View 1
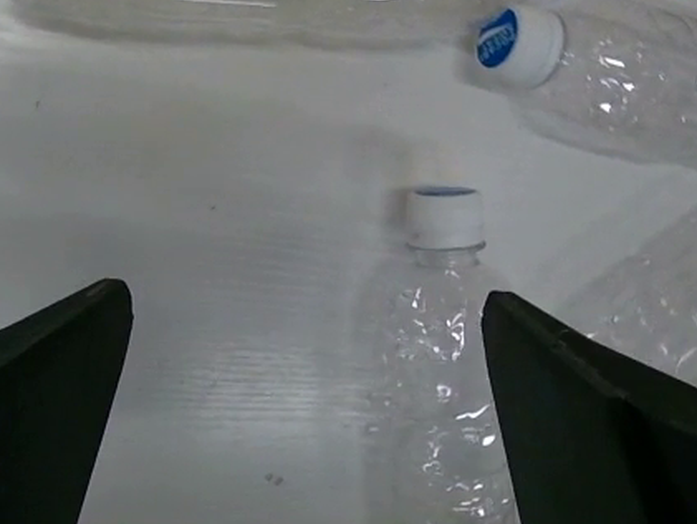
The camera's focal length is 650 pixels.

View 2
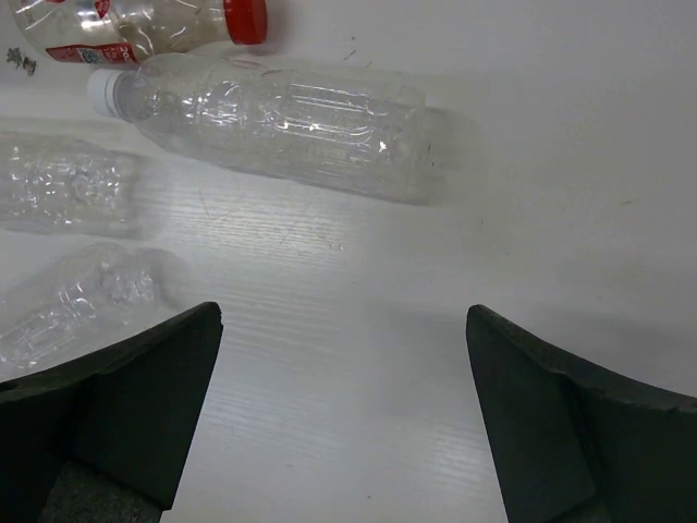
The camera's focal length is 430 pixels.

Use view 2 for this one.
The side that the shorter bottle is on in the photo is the left.
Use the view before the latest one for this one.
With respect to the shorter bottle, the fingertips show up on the left side of the frame.
